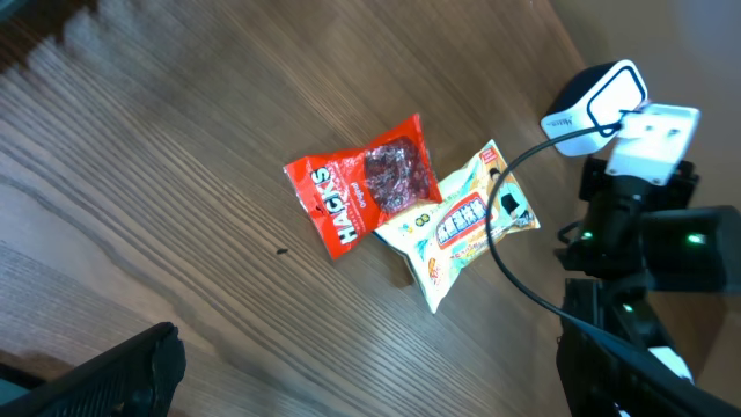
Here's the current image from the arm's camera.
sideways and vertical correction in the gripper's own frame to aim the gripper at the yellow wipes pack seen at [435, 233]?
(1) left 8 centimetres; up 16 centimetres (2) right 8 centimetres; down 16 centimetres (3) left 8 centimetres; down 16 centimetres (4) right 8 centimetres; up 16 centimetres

(2) right 8 centimetres; down 16 centimetres

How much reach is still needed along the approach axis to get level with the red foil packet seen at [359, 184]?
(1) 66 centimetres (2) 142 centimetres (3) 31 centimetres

(3) 31 centimetres

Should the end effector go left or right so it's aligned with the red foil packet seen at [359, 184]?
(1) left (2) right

(1) left

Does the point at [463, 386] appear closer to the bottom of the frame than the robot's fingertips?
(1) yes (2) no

(1) yes

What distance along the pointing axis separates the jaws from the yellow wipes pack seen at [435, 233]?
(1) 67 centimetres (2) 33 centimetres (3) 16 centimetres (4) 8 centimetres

(2) 33 centimetres

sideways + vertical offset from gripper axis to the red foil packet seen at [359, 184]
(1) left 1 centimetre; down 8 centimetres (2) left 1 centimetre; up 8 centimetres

(1) left 1 centimetre; down 8 centimetres

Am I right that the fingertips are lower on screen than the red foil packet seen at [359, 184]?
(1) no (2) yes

(2) yes

